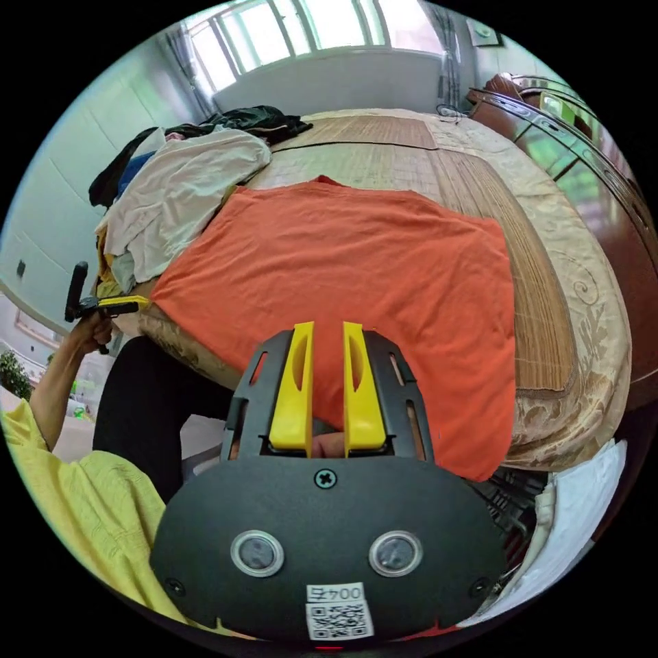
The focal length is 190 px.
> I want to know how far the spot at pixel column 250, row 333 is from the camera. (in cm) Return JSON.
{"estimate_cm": 25.6}
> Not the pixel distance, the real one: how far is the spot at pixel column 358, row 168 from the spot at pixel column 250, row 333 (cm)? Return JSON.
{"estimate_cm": 50.5}
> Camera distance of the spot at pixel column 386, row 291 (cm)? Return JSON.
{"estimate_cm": 24.1}
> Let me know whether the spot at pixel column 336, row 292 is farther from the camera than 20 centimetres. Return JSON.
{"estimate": true}
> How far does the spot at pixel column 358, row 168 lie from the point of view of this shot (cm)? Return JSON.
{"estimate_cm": 40.1}
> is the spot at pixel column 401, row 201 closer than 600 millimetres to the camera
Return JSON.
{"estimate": true}
